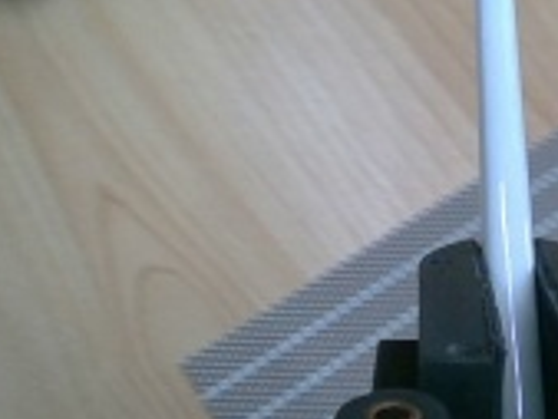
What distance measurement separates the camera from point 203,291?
21.8cm

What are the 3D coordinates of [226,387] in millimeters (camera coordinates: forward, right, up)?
(205, -14, -50)

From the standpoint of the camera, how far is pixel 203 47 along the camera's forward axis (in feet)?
0.839

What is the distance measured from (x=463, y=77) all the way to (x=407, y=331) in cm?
9.1

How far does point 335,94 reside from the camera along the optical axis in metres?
0.242

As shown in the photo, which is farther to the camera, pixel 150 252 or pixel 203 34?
pixel 203 34

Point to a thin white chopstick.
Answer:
[503, 196]

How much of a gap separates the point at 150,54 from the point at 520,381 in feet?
0.652

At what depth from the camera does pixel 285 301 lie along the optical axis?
21.4 centimetres

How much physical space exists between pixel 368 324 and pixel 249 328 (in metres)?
0.034

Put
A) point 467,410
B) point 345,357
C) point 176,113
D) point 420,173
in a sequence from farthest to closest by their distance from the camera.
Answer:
point 176,113 → point 420,173 → point 345,357 → point 467,410

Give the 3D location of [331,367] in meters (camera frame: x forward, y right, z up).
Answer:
(0.203, 0.015, -0.045)

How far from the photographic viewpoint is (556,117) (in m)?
0.228

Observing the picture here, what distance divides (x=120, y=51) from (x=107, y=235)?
6.7cm

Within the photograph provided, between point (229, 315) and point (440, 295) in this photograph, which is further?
point (229, 315)

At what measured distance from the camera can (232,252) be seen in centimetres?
22.2

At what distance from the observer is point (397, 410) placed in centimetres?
7.1

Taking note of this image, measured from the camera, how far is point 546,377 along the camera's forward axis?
0.083m
